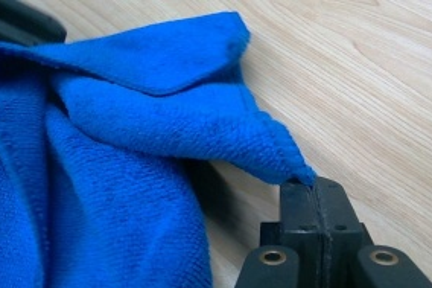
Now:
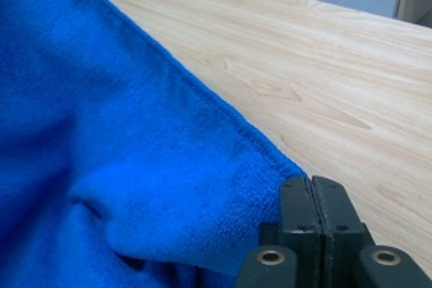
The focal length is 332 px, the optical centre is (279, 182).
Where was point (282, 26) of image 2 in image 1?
out of view
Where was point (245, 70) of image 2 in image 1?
out of view
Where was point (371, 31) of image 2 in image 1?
out of view
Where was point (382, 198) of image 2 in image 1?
out of view
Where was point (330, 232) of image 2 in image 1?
on the gripper
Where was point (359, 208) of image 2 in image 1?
out of view
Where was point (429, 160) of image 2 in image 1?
out of view
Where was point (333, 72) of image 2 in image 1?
out of view
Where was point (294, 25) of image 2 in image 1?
out of view
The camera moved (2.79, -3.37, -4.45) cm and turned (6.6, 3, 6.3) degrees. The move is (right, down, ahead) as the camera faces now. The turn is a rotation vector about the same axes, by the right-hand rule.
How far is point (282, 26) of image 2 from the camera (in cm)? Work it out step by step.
Match in image 1: out of view, so can't triangulate
Depth ≈ 40.4 cm
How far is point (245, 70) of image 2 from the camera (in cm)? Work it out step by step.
Match in image 1: out of view, so can't triangulate
Depth ≈ 34.9 cm
